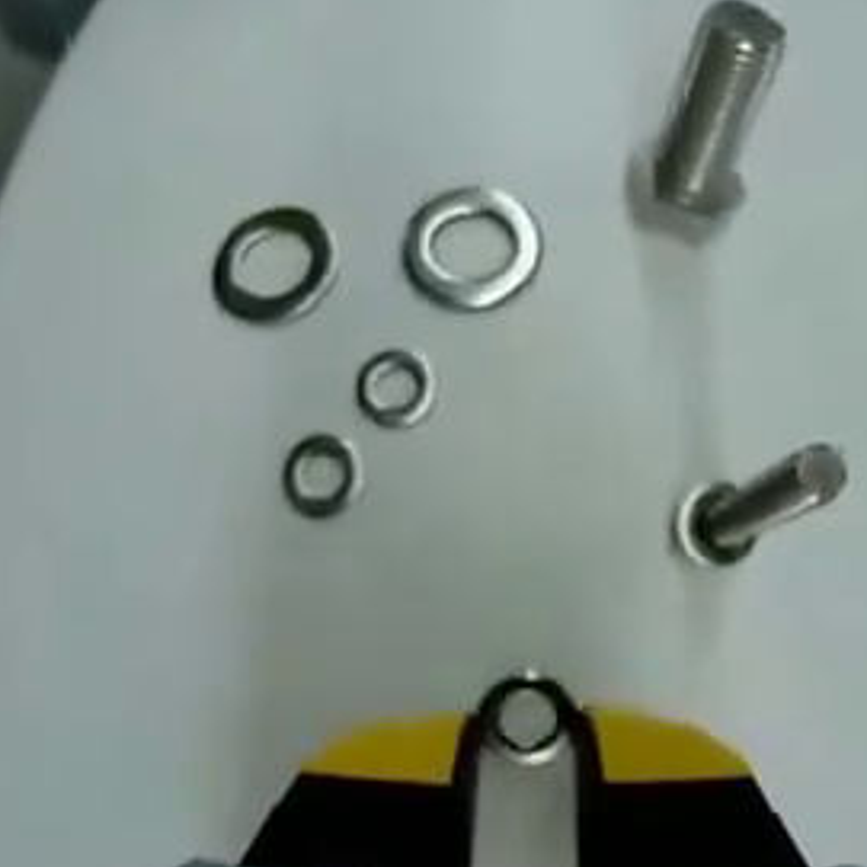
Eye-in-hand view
Width of the small washer @ (468, 292) please. In centimeters, please. -> roughly 3.6 cm
